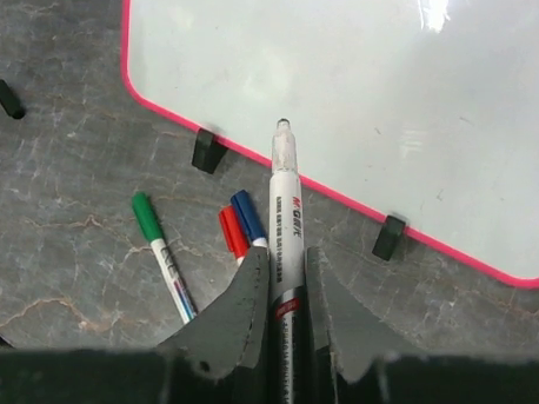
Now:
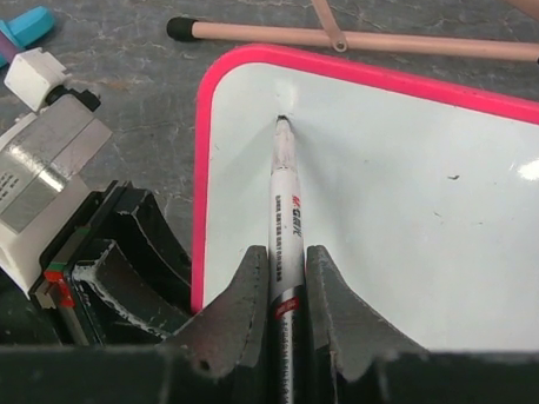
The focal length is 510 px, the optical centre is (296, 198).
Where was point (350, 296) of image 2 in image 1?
on the gripper
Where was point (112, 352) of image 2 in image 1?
on the gripper
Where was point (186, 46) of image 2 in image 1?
out of view
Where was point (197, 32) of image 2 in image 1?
out of view
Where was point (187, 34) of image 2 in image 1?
out of view
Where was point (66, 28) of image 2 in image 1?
out of view
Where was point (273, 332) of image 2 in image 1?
on the gripper
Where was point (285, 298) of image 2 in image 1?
on the gripper
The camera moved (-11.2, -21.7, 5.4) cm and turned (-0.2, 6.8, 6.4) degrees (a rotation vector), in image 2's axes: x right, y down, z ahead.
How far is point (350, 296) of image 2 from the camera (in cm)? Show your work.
In image 1: it moves with the camera, so can't triangulate
Depth ≈ 10.0 cm
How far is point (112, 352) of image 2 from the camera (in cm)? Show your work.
In image 1: it moves with the camera, so can't triangulate
Depth ≈ 3.3 cm
